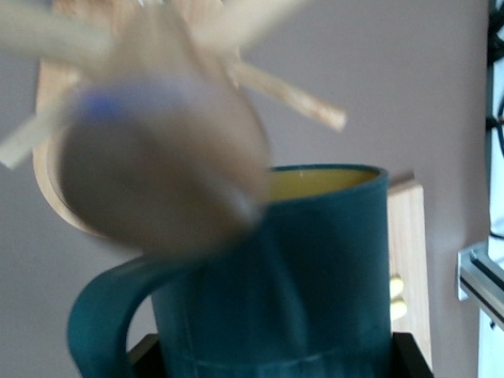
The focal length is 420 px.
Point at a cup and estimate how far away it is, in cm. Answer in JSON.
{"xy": [273, 328], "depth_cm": 10.2}
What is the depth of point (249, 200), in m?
0.094
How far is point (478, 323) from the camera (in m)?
0.585
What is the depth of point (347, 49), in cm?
34.5
